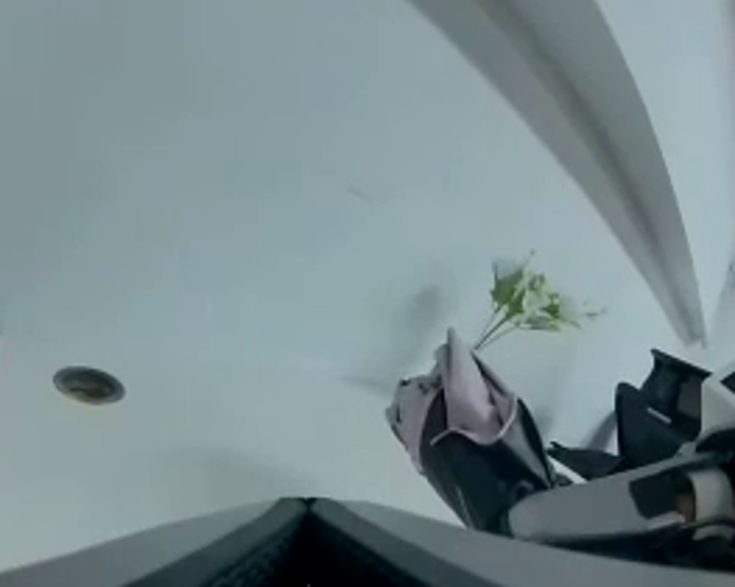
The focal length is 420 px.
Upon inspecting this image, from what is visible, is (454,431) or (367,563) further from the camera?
(454,431)

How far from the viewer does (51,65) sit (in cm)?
29.8

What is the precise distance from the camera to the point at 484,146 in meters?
0.725

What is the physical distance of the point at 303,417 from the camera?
485 millimetres

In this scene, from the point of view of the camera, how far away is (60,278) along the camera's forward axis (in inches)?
14.36

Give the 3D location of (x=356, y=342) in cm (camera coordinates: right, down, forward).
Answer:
(-1.7, 7.8, 67.2)

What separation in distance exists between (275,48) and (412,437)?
43.3 cm

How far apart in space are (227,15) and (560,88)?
73.3cm

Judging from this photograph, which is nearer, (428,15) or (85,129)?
(85,129)

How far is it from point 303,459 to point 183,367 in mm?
188

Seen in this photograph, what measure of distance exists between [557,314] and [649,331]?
1.890 meters

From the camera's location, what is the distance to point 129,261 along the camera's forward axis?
1.342 feet

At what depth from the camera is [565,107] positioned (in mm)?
868

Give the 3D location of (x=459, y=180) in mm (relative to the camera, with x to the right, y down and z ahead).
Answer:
(159, -192, 708)

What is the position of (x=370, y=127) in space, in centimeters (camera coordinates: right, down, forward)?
(0.7, -22.8, 55.7)

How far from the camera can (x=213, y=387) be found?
1.495 ft

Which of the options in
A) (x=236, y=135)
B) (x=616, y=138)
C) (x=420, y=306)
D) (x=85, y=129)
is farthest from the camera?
(x=616, y=138)

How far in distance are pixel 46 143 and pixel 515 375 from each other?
1104mm

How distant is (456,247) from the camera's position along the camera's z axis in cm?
75.9

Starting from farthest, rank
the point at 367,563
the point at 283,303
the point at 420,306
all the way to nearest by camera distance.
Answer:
the point at 420,306, the point at 283,303, the point at 367,563

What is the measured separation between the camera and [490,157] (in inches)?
29.25

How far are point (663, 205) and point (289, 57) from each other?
1334mm

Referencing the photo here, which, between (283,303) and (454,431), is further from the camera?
(283,303)
